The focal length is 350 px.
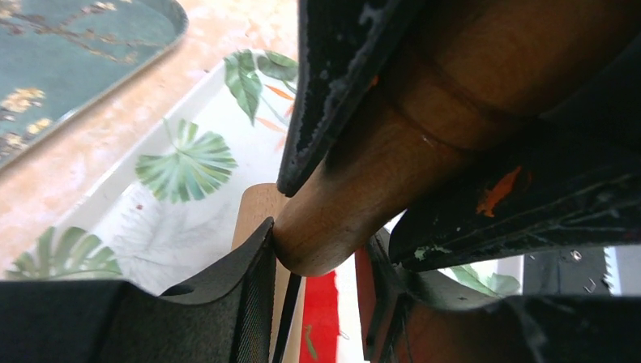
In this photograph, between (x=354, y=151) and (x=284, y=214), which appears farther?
(x=284, y=214)

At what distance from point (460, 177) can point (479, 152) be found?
0.01 meters

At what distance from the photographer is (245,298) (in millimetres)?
67

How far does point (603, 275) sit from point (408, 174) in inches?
14.53

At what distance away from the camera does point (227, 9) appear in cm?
37.0

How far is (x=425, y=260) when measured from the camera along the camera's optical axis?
80 mm

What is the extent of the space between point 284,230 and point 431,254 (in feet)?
0.17

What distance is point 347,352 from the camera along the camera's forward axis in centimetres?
22.8

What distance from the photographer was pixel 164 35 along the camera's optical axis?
32.5 cm

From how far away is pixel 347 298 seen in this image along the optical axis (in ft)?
0.81

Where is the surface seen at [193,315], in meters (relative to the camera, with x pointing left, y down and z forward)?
(0.016, 0.016, 0.043)

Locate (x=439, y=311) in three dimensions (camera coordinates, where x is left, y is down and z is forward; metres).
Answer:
(-0.017, 0.019, 0.050)

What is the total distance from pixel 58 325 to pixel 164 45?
1.116ft

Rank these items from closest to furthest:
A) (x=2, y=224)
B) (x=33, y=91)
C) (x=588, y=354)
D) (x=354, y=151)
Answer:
1. (x=588, y=354)
2. (x=354, y=151)
3. (x=2, y=224)
4. (x=33, y=91)

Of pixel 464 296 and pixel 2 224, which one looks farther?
pixel 2 224

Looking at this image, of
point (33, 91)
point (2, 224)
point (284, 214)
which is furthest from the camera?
point (33, 91)

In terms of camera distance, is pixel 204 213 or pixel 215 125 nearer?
pixel 204 213

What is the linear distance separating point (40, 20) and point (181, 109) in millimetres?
149

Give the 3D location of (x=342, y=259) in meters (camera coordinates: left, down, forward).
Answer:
(-0.007, 0.025, 0.111)

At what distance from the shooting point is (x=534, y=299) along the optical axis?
0.04 m

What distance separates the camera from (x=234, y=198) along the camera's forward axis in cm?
26.1

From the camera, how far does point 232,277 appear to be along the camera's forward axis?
0.08 m
